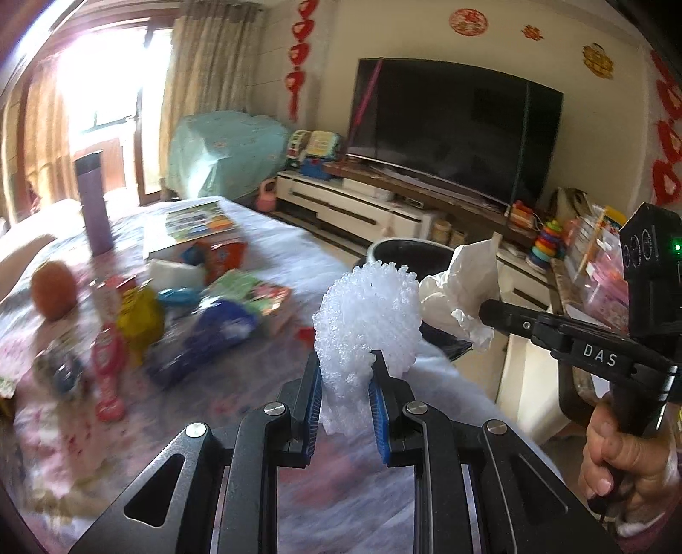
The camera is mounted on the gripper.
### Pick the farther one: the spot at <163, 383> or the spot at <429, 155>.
spot at <429, 155>

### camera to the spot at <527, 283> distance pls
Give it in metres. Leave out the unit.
1.02

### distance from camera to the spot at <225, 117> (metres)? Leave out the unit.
1.71

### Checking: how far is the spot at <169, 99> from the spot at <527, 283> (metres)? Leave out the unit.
2.89

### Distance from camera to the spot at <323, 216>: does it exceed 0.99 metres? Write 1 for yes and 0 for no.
1

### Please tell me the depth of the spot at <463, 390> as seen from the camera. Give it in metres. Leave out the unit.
0.24

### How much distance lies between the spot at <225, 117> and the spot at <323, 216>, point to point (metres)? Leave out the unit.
1.33

